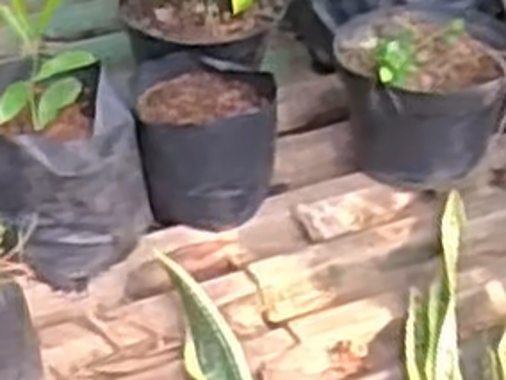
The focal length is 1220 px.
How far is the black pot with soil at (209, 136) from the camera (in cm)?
113.7
